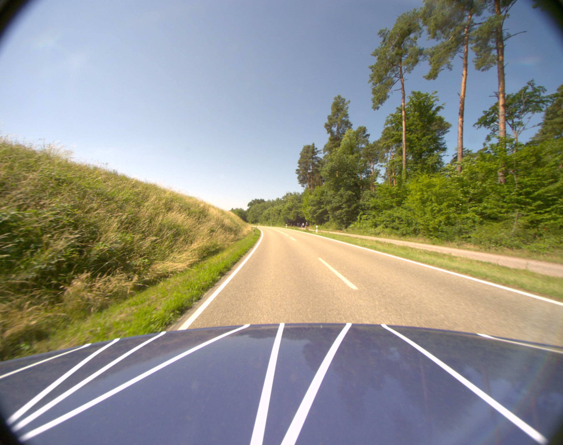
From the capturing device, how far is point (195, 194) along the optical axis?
69.2ft

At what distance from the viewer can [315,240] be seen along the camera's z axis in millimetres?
17121

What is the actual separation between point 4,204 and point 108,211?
2.64 metres

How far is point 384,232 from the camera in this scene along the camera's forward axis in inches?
897

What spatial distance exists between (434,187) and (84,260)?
21592mm

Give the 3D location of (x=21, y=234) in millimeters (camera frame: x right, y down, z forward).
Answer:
(-5748, 209, 4348)

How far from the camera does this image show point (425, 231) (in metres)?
16.8

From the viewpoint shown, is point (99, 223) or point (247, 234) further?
point (247, 234)

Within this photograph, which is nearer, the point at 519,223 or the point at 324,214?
the point at 519,223

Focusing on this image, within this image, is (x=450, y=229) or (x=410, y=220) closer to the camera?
(x=450, y=229)

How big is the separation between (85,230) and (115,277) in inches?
63.5

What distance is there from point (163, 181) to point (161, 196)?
136 inches

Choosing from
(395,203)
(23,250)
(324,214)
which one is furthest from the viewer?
(324,214)

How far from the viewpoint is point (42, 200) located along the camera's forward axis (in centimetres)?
565

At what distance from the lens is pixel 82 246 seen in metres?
5.14

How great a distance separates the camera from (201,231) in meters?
12.6

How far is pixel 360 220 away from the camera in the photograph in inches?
1174

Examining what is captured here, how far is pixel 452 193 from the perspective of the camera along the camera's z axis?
17.1m

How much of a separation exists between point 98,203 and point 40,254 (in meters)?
3.75

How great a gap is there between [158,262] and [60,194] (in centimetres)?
376

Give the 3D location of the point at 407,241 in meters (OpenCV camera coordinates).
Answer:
(11.13, 1.54, 17.60)

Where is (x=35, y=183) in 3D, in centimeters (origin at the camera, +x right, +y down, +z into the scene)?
(-728, -122, 582)

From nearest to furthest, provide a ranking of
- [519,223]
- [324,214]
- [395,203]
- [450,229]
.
[519,223] → [450,229] → [395,203] → [324,214]
